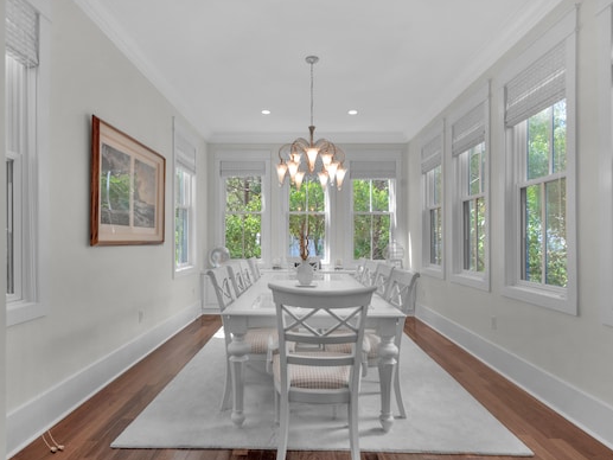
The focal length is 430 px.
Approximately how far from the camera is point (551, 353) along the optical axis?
2.95m

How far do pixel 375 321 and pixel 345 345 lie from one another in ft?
1.51

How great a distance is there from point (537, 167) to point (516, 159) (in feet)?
0.84

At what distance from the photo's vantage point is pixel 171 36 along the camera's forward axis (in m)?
3.59

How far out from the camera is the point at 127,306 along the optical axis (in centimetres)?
375

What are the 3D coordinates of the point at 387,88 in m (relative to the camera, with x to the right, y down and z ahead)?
(0.90, -1.58, 4.88)

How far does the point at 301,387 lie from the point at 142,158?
9.32 ft

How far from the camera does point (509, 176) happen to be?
143 inches

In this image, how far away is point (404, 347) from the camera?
14.5 ft

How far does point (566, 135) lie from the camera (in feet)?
9.56

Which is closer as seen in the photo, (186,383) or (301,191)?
(186,383)

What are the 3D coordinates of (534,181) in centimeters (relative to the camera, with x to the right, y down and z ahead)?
(177, -37, 341)

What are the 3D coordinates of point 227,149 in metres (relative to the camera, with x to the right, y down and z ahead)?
(-1.27, -1.27, 6.86)

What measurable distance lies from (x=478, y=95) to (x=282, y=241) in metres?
3.65

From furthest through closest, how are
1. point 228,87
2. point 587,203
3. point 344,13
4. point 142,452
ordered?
point 228,87 > point 344,13 > point 587,203 > point 142,452

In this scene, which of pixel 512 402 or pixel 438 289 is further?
pixel 438 289

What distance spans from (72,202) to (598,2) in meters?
3.48

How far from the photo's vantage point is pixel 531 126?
138 inches

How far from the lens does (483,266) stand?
4.46m

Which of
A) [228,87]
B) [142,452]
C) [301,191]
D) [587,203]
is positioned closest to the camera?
[142,452]

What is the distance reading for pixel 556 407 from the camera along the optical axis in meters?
2.83

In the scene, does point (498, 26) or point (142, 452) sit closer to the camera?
point (142, 452)

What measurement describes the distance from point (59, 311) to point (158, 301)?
1.87 m
